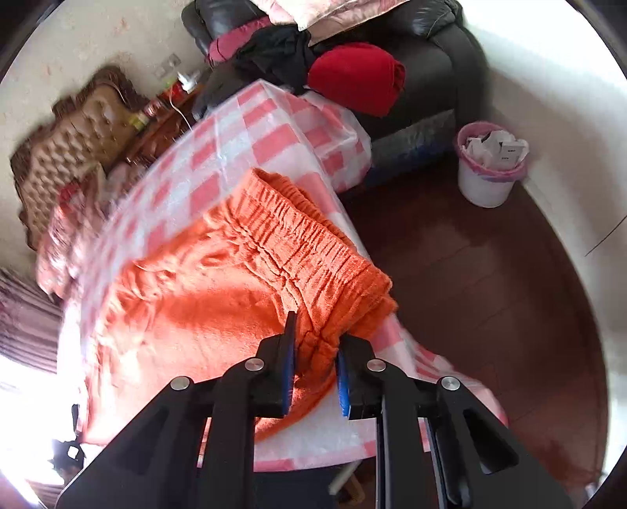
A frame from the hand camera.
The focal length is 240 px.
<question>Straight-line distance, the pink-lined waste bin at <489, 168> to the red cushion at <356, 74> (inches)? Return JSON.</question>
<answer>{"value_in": 17.1}</answer>
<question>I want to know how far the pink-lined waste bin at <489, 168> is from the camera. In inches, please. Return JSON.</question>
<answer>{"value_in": 20.2}</answer>
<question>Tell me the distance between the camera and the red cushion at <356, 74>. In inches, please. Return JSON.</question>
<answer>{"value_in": 16.0}</answer>
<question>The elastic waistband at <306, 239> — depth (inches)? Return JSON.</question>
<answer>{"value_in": 5.0}</answer>
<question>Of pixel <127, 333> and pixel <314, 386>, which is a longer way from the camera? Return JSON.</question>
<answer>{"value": "pixel <127, 333>"}</answer>
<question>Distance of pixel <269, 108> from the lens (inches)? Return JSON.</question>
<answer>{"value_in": 12.2}</answer>
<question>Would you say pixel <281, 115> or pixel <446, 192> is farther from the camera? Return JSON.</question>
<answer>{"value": "pixel <446, 192>"}</answer>
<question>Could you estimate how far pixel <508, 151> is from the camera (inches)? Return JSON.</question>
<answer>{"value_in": 17.5}</answer>
